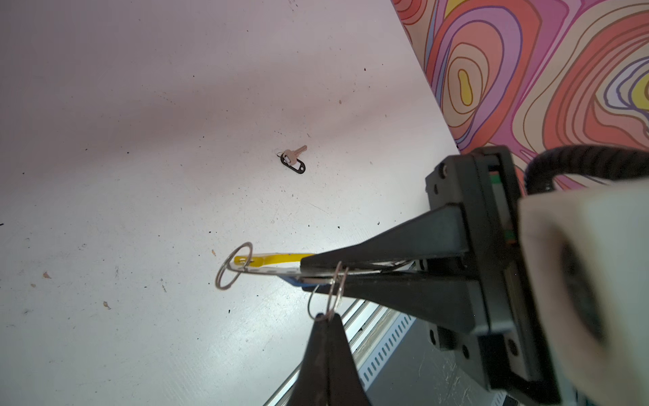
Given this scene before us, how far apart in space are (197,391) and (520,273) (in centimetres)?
38.6

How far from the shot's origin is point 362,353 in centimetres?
42.1

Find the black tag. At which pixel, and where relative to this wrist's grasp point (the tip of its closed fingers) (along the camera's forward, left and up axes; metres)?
[293, 160], offset (0.312, 0.058, 0.115)

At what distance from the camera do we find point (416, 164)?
0.565 m

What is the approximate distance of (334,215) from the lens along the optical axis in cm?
43.5

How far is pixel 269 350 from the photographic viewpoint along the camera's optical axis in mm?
349

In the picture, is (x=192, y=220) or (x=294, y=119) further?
(x=294, y=119)

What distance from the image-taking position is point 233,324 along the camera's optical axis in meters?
0.330

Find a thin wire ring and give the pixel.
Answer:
(335, 293)

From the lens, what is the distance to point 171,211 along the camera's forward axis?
0.312 metres

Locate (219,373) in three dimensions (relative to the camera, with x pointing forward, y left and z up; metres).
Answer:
(0.314, 0.148, -0.225)

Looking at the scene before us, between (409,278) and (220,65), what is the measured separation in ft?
1.366

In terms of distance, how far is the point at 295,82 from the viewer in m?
0.434

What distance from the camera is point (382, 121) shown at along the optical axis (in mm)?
529

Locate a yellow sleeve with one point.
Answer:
(274,261)

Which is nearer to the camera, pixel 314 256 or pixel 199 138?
pixel 314 256

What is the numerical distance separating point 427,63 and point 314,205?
0.577 meters

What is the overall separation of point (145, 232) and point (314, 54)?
0.415 m

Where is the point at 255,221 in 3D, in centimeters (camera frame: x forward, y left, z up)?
(36.4, 11.4, -3.2)

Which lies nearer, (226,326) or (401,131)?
(226,326)
